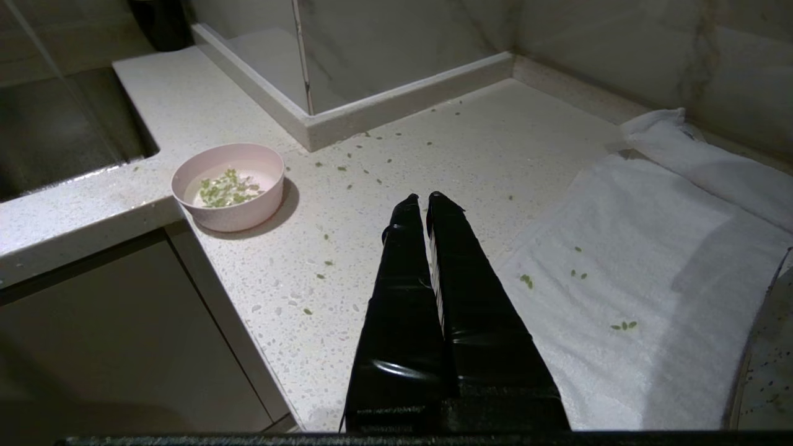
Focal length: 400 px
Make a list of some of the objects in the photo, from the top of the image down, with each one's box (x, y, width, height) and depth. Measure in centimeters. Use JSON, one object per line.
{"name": "pink bowl", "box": [171, 143, 113, 89], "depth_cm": 48.3}
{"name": "white towel", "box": [495, 155, 298, 275], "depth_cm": 37.4}

